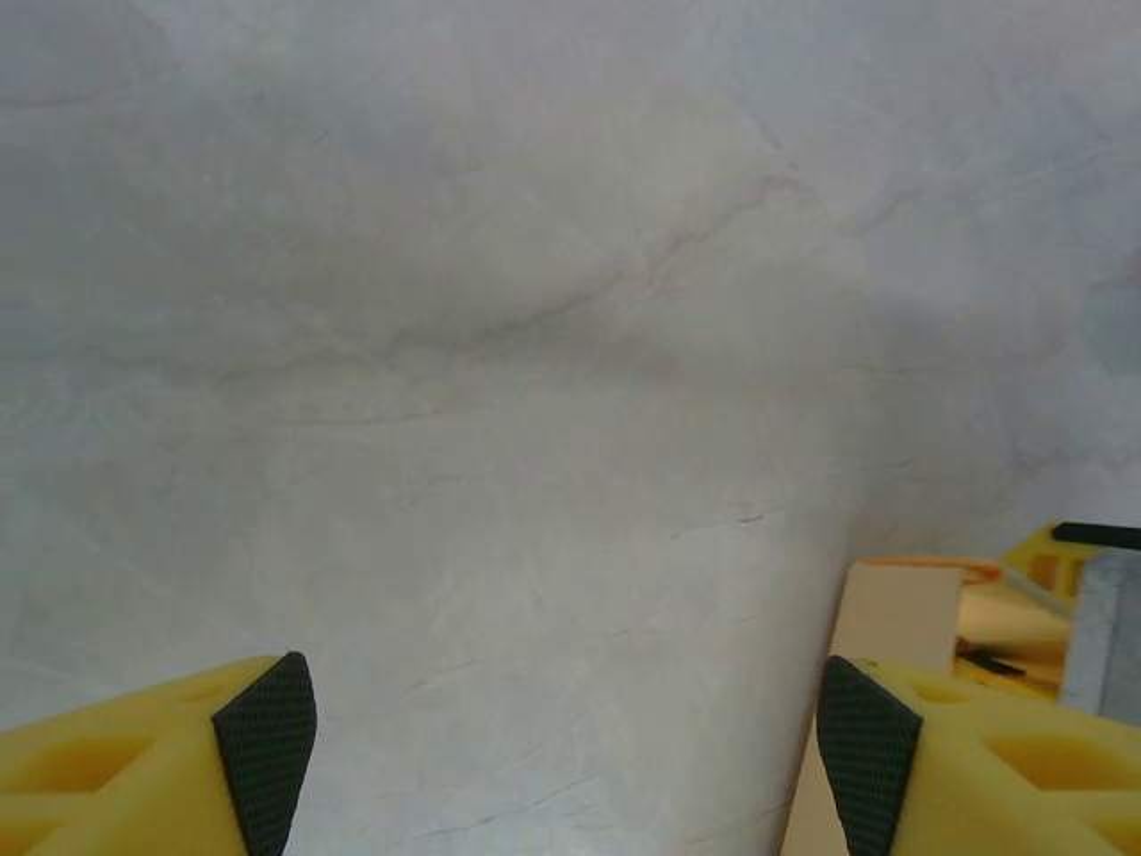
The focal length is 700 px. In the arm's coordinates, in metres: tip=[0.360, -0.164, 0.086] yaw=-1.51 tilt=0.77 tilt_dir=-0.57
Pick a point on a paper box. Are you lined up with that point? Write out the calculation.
Paper box: at (901, 616)
Going straight down, the gripper lands at: (410, 634)
Gap right in the image ≈ 0.130 m
Gap up in the image ≈ -0.003 m
Image right, in the arm's axes = (cos(yaw), sin(yaw)) = (cos(-1.51), sin(-1.51)) = (0.061, -0.998)
Image up, in the arm's axes = (-sin(yaw), cos(yaw)) = (0.998, 0.061)
Move = gap right · image right + gap up · image up = 0.130 · (0.061, -0.998) + (-0.003) · (0.998, 0.061) = (0.005, -0.130) m
Target = tip + move = (0.360, -0.164) + (0.005, -0.130) = (0.365, -0.294) m
Distance to move = √(0.005² + (-0.130)²) = 0.130 m
Lined up (within 0.02 m)? 0.130 ≥ 0.02, so no
